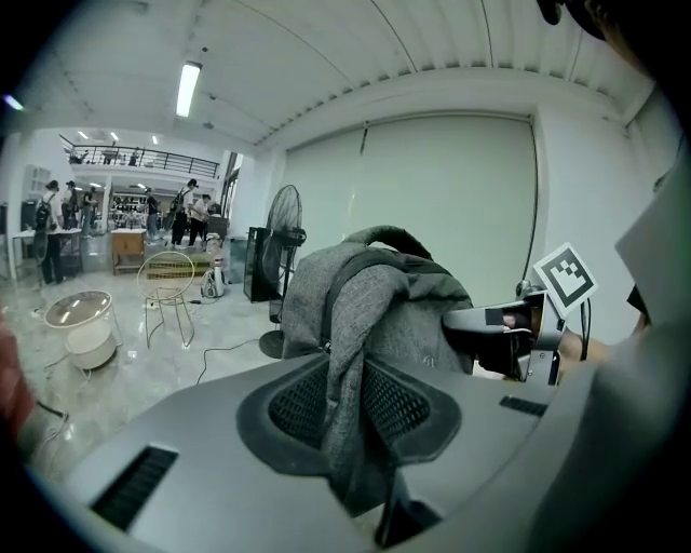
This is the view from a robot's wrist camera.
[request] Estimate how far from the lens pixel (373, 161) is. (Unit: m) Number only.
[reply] 1.97
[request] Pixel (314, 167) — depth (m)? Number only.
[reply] 2.65
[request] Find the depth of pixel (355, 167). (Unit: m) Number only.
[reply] 2.14
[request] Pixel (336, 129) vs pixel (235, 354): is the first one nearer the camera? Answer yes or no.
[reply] no
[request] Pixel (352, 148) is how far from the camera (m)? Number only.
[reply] 2.16
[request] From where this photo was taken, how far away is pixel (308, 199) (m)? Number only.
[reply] 2.75
